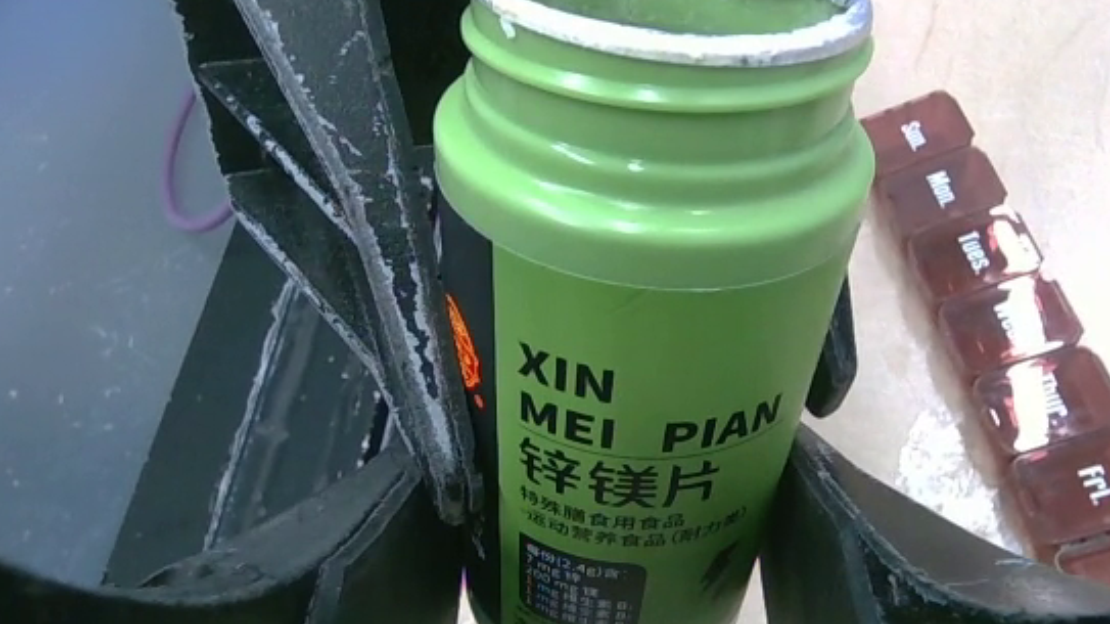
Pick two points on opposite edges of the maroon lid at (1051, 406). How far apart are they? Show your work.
True size ≈ 2.6 cm
Opposite edges: (1037, 359), (1062, 439)
Size in the image = √((1062 - 1037)² + (439 - 359)²) = 84 px
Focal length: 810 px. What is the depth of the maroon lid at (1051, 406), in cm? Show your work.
Distance from the camera = focal length × true size / size in the image = 810 × 2.6 / 84 = 25.1 cm
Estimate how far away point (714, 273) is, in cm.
7.6
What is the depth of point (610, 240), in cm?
7.4
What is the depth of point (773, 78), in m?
0.07
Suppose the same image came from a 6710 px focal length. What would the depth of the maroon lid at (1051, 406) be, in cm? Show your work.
Distance from the camera = focal length × true size / size in the image = 6710 × 2.6 / 84 = 207.7 cm
